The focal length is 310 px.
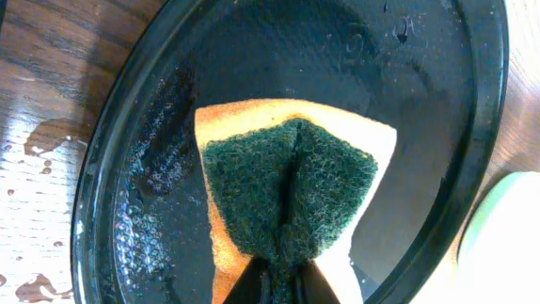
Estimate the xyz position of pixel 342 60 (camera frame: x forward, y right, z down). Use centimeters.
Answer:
(18.4, 4.4, -5.5)

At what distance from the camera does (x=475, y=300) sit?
1.764 feet

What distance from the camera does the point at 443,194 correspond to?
317 mm

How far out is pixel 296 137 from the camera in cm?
8.4

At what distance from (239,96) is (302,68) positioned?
0.041m

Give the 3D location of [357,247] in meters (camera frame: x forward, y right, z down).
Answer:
(0.264, 0.076, 0.083)

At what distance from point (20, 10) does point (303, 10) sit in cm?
11.7

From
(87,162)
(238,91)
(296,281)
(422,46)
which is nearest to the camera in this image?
(296,281)

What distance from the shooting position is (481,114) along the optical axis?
287 millimetres

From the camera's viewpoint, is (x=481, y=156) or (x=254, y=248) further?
(x=481, y=156)

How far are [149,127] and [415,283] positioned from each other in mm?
329

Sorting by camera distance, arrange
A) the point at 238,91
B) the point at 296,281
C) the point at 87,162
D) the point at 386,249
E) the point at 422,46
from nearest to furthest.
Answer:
the point at 296,281 < the point at 87,162 < the point at 238,91 < the point at 422,46 < the point at 386,249

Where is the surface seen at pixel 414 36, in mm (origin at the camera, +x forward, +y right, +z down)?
(210, 101, -81)

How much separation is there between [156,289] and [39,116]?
104 mm

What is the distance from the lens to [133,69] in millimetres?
111

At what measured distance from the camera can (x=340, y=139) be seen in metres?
0.083

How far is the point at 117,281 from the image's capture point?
0.488ft

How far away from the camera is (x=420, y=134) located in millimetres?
255

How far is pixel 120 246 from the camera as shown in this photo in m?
0.146

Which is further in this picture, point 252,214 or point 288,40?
point 288,40

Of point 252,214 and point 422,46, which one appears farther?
point 422,46

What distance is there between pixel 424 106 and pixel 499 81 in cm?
8.7

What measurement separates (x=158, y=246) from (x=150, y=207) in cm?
2.4
